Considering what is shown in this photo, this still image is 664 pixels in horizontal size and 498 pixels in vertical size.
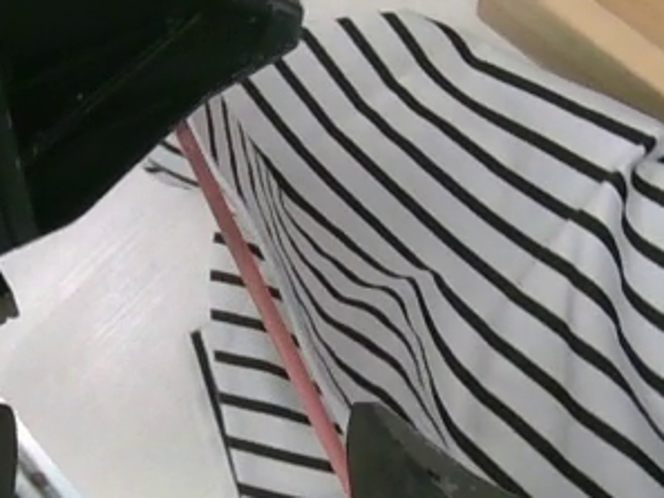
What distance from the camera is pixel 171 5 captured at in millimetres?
166

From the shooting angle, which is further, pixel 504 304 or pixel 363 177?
pixel 363 177

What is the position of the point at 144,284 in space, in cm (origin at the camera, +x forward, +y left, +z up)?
(45.4, 9.9, -1.9)

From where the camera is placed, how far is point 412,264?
1.298 ft

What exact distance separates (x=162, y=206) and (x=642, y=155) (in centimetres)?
23.7

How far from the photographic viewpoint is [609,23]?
41.6 centimetres

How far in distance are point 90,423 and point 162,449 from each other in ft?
0.135

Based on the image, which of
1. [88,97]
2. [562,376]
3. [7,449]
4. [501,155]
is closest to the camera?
[7,449]

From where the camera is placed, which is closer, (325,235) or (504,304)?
(504,304)

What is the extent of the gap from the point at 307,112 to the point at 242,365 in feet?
0.413

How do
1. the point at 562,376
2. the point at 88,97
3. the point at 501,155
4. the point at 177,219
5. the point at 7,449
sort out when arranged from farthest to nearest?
1. the point at 177,219
2. the point at 501,155
3. the point at 562,376
4. the point at 88,97
5. the point at 7,449

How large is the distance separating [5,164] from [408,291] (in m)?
0.264

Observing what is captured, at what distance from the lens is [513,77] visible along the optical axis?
0.415m

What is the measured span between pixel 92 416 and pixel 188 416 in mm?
51

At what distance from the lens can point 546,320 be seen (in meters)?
0.340

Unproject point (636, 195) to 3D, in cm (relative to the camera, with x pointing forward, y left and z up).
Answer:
(34.6, -11.1, 1.9)

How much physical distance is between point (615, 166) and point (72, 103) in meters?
0.248

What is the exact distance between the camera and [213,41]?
0.182 meters

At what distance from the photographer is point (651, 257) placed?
336 mm

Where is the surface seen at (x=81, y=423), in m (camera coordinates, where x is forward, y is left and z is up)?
(0.434, 0.128, -0.089)

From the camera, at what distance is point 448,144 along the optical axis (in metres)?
0.411

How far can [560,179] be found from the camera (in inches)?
14.58
